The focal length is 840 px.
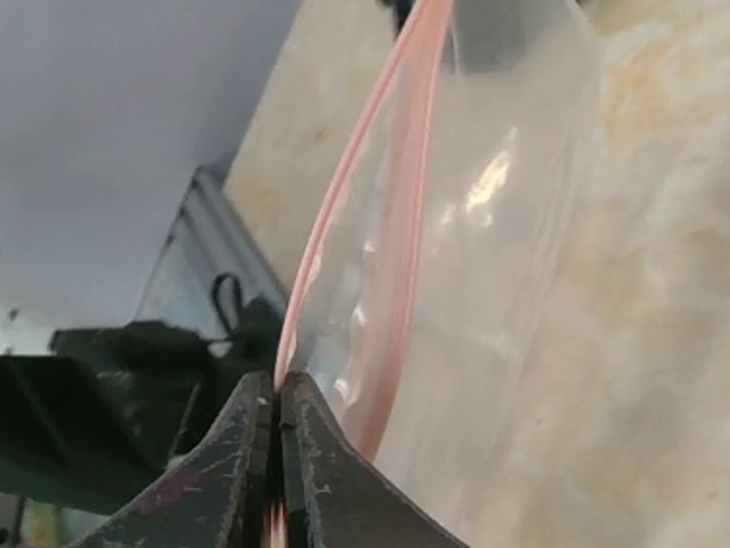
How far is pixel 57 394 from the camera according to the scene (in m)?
0.233

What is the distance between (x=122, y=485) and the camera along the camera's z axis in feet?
0.694

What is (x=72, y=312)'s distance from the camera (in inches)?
18.64

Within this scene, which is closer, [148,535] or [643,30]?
[148,535]

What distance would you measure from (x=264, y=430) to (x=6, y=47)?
0.617 meters

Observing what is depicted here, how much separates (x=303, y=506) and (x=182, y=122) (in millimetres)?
673

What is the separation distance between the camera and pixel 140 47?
0.675m

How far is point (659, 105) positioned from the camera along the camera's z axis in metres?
0.350

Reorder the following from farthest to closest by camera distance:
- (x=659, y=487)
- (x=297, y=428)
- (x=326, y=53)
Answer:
(x=326, y=53) → (x=659, y=487) → (x=297, y=428)

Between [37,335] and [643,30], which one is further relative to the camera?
[37,335]

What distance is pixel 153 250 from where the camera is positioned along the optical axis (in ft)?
2.537

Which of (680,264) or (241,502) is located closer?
(241,502)

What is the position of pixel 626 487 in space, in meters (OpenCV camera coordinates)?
(0.098, 0.080, 0.323)

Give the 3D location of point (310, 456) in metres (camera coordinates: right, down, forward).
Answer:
(-0.007, 0.022, 0.102)

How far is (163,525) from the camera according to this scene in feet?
0.261

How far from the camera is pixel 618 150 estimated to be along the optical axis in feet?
1.189

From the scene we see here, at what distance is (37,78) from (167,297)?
21.7 centimetres

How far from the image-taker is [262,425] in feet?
0.376

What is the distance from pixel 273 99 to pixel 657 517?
454 mm

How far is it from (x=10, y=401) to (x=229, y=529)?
0.165 metres

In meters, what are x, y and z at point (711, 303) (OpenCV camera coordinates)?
(0.124, 0.011, 0.311)

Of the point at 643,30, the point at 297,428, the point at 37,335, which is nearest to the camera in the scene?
the point at 297,428

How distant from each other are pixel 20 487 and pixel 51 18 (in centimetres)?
52.9
